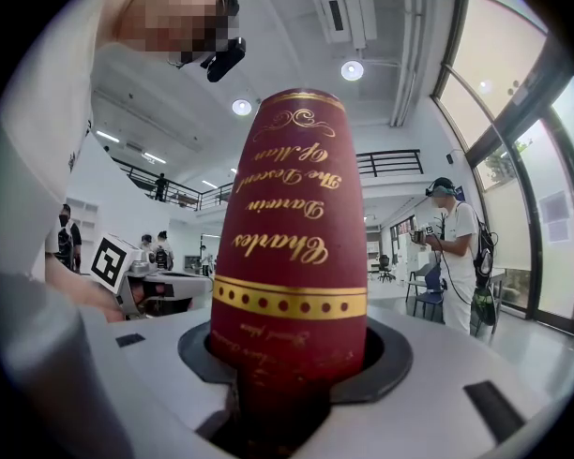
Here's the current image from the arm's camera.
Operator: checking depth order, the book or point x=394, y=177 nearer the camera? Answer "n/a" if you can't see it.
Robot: the book
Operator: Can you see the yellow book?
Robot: no
